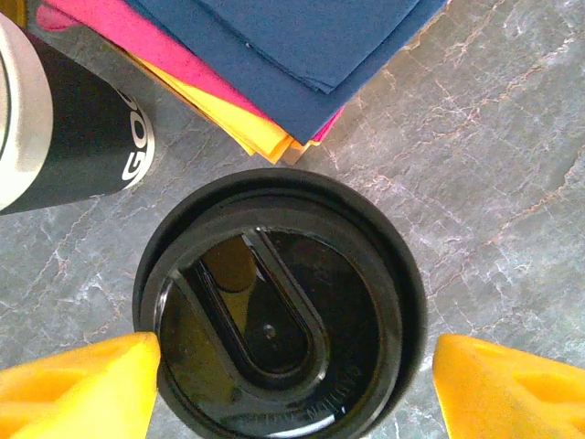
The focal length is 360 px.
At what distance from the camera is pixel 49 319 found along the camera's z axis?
238 mm

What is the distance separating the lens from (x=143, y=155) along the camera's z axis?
0.669 feet

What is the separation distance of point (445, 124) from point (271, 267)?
156mm

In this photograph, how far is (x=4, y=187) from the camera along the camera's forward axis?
4.70 inches

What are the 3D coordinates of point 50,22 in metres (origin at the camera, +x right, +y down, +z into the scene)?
(-0.106, -0.084, 0.153)

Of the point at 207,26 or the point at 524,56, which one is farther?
the point at 524,56

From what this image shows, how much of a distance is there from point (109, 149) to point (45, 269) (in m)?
0.122

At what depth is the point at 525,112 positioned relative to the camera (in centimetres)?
19.5

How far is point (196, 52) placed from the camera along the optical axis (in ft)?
0.505

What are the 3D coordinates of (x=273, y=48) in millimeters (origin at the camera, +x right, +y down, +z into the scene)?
(-9, -68, 143)

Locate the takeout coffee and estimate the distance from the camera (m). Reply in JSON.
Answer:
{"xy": [279, 311], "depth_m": 0.095}

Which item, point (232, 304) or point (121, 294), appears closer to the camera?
point (232, 304)

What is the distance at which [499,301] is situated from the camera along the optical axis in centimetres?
20.5

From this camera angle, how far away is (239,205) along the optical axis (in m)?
0.093

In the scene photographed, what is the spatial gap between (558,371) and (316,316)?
0.052 meters

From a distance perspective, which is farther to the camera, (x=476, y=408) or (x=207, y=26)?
(x=207, y=26)

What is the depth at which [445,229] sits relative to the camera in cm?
20.5

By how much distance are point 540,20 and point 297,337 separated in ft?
0.699
